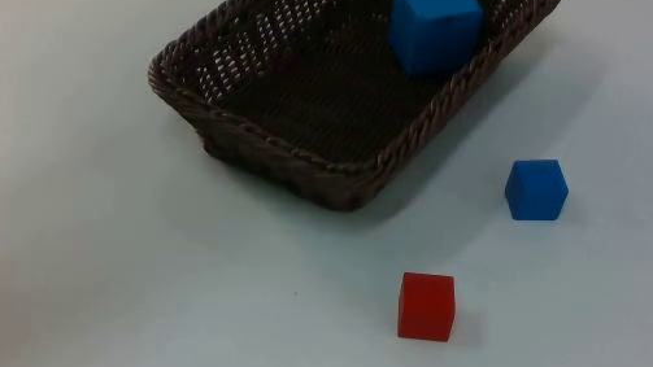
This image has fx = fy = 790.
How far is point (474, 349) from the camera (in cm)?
46.4
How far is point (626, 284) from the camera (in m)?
0.495
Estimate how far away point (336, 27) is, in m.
0.666
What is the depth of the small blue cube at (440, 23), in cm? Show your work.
Real size ~ 7.0 cm
Edges: (390, 29), (482, 19)
Apparent size = sqrt((482 - 390)**2 + (29 - 19)**2) = 93 px
Depth = focal length * real size / apparent size = 790 * 7.0 / 93 = 59.5 cm
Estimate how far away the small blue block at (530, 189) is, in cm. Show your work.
Real size ~ 4.1 cm
Edges: (505, 189), (567, 189)
Apparent size = 567 - 505 = 62 px
Depth = focal length * real size / apparent size = 790 * 4.1 / 62 = 52.2 cm
